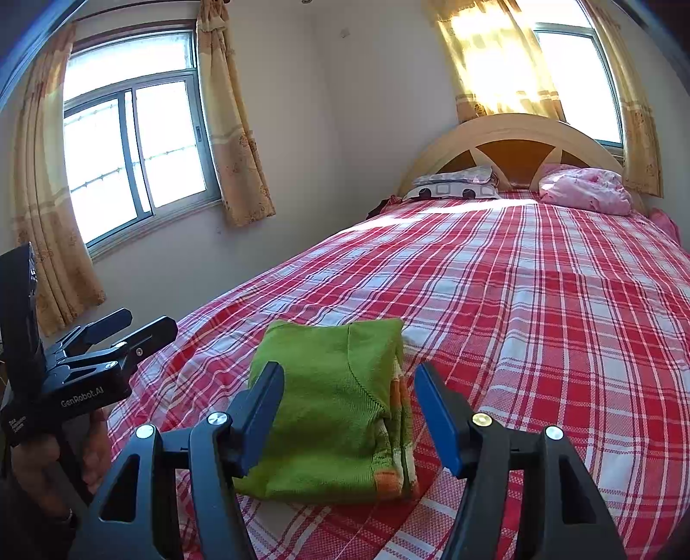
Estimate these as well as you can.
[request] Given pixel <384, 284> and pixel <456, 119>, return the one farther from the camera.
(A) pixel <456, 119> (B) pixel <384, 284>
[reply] (A)
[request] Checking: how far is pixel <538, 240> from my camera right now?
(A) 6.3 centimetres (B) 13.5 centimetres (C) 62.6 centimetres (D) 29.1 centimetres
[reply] (C)
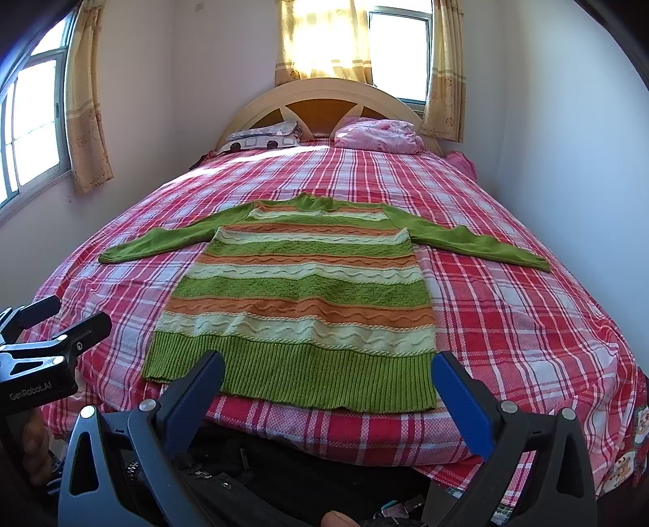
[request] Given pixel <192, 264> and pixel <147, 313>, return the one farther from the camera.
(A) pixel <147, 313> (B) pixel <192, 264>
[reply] (B)
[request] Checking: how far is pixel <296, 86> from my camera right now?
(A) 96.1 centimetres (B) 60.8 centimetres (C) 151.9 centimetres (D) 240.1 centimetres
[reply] (C)
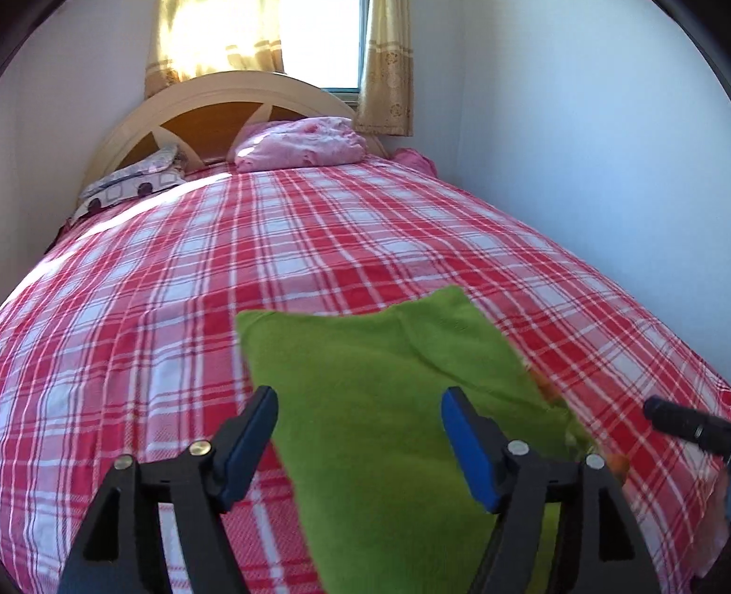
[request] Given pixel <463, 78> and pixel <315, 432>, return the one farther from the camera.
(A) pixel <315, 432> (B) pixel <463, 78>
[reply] (B)
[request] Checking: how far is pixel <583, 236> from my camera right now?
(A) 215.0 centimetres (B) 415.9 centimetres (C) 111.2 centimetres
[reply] (C)
